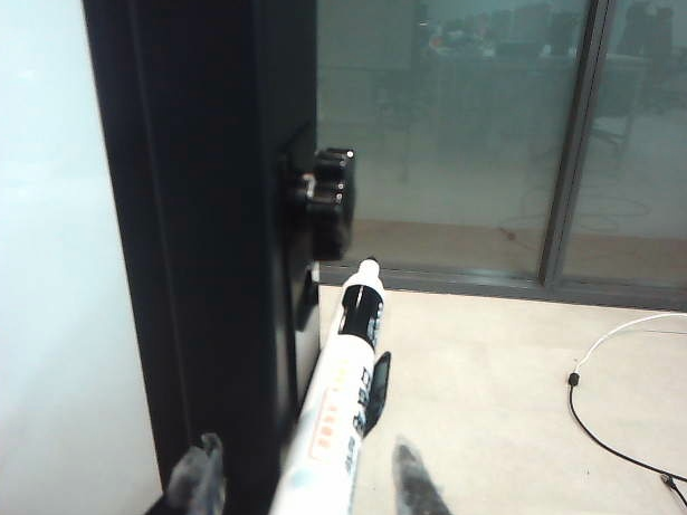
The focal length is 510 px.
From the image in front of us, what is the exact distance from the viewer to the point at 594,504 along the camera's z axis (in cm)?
106.2

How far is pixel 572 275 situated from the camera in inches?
67.96

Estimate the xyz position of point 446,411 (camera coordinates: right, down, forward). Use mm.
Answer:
(258, 388, 1274)

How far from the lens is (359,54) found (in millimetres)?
1433

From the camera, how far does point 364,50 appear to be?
1427mm

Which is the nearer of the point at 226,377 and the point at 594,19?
the point at 226,377

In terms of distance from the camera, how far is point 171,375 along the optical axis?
4.52 inches

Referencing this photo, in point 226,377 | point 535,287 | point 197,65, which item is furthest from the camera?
point 535,287

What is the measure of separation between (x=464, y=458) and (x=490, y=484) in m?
0.079

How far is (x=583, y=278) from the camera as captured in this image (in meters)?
1.731

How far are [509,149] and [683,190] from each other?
575 millimetres

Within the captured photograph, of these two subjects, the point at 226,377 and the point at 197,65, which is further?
the point at 226,377

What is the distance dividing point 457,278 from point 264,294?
1690mm

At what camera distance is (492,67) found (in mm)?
1432

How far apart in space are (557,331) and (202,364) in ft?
5.608

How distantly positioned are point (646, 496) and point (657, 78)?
3.626 feet

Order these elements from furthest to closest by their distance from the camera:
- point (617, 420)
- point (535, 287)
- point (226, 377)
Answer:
point (535, 287), point (617, 420), point (226, 377)

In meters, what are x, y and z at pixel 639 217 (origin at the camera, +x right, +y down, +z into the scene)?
(0.954, -0.130, 1.625)

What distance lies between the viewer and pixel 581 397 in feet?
4.471

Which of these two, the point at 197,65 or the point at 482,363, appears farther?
the point at 482,363

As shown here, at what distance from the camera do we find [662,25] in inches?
53.67

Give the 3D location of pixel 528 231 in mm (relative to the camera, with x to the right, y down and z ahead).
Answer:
(609, -84, 1659)

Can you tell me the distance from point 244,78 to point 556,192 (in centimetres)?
165.9
